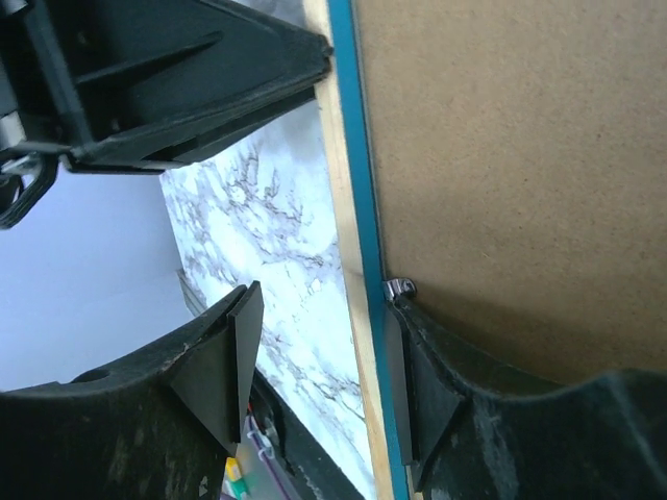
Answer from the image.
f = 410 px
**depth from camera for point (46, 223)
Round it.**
23 inches

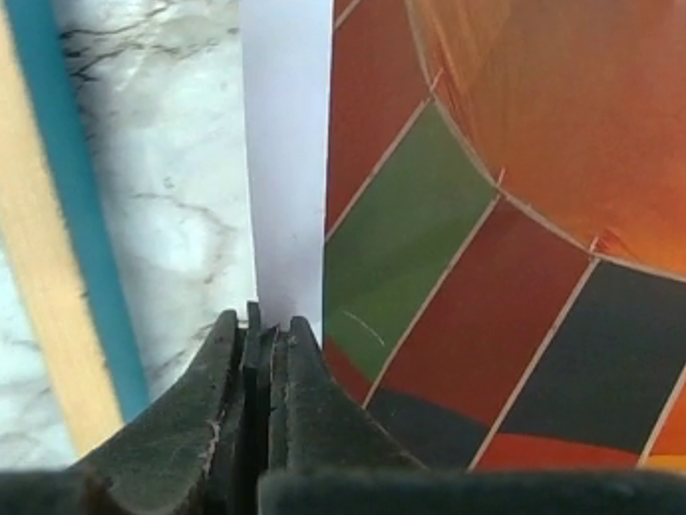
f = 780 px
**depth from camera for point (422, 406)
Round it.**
8 inches

